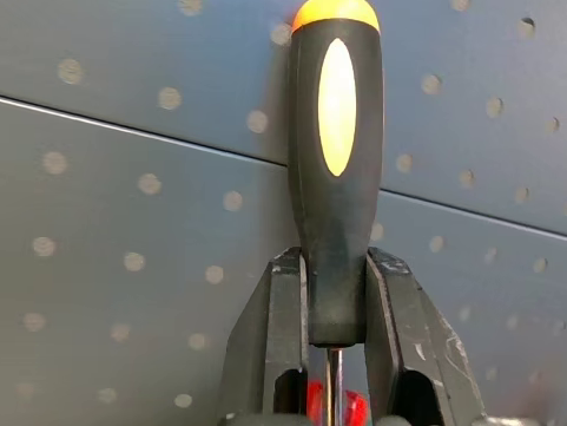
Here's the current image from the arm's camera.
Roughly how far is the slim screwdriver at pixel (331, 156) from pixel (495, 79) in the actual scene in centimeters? 7.4 cm
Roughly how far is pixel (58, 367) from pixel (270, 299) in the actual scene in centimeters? 8.7 cm
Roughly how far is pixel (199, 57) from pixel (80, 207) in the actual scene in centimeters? 5.2 cm
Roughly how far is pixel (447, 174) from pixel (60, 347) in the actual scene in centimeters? 13.4 cm
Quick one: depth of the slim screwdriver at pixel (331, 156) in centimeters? 10.8 cm
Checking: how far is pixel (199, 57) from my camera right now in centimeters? 12.6 cm
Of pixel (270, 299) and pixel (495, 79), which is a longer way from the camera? Pixel (495, 79)
